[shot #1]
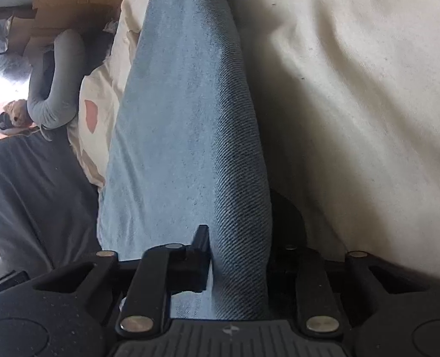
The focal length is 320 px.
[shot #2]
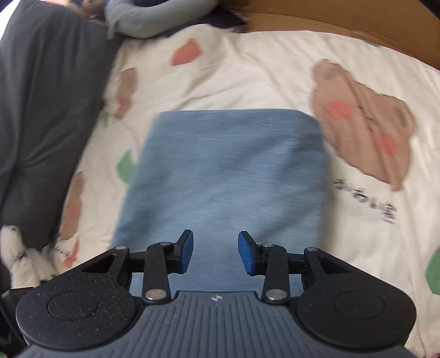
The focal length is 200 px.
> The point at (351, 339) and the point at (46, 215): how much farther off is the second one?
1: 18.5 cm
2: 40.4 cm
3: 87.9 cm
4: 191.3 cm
2
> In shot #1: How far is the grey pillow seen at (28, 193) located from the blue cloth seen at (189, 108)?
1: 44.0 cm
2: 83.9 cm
2
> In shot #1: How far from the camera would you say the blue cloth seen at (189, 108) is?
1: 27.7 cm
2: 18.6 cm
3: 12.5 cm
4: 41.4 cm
2
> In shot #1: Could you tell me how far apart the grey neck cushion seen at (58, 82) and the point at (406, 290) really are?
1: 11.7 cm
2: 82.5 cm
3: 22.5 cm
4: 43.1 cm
2
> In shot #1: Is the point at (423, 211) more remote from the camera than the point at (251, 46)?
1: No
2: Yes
1
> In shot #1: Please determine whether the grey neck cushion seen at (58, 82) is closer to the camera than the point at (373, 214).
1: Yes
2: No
2
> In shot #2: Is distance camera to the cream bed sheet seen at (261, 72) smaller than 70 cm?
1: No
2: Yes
2
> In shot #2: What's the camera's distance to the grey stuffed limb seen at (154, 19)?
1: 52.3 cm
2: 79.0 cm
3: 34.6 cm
3
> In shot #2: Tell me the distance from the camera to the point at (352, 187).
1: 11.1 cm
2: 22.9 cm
2
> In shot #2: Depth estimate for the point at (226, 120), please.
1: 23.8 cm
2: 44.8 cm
1
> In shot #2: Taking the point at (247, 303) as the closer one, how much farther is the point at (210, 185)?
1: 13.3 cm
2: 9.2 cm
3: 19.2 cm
3
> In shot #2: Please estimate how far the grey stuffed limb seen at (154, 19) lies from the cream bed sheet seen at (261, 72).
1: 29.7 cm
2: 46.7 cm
1
